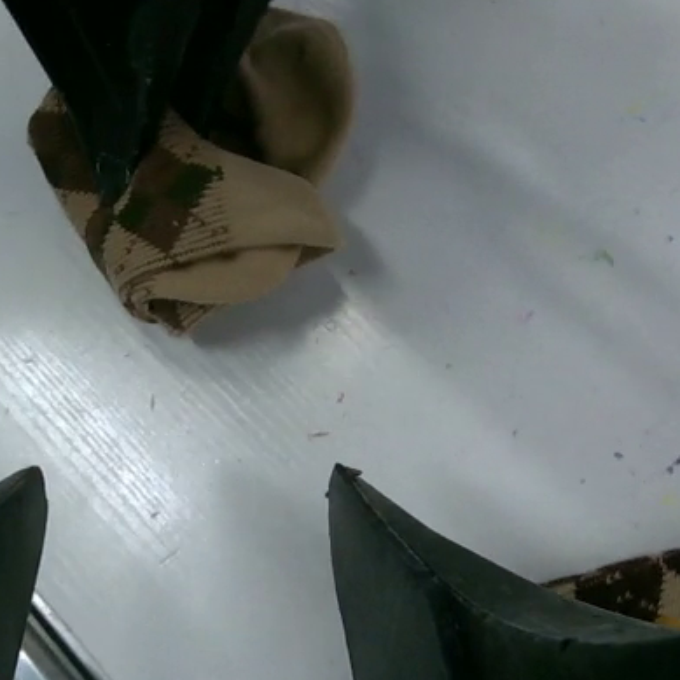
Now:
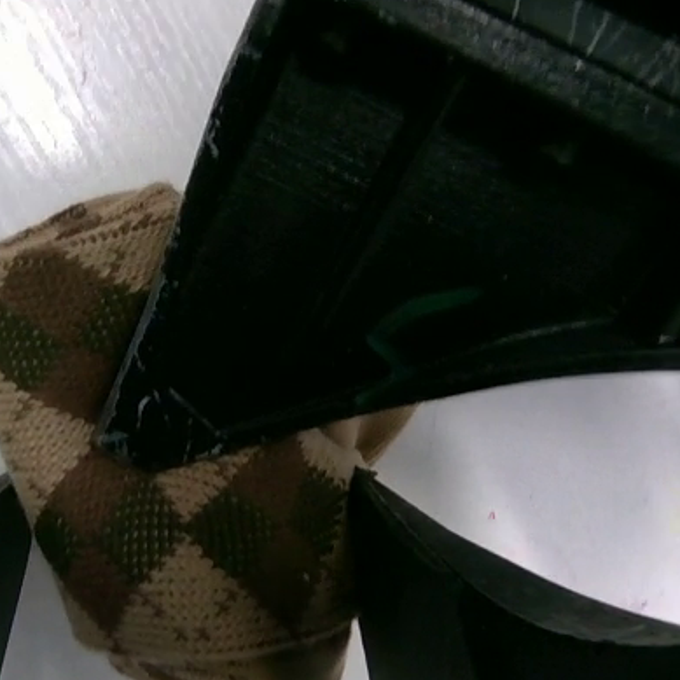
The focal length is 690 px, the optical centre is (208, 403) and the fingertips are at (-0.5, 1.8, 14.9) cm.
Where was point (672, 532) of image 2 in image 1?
[540, 248]
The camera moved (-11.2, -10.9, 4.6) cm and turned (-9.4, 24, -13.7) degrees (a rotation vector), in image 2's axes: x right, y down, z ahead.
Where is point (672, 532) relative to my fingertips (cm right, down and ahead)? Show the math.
Match in image 1: (540, 248)
Lens distortion: small
Without the rotation = (540, 248) rotated by (9.4, -24, 13.7) degrees = (274, 194)
Disparity in x = 274 - 672 = -398 px
Pixels from centre = 274 - 208 = 66 px
Depth = (focal length · move right - pixels from centre · move ahead) / disparity = (690 · (-11.2) - 66 · 4.6) / (-398) = (-7728 - 303.6) / (-398) = -8031.6 / (-398) = 20.2 cm
Right of the camera ≈ 13.8 cm
Down from the camera ≈ 3.8 cm
From the fingertips = (right, down, depth) - fingertips = (13.8, 3.8, 20.2) - (-0.5, 1.8, 14.9) = (14.3, 2.0, 5.3) cm
Would the fingertips close on that exact spot? no
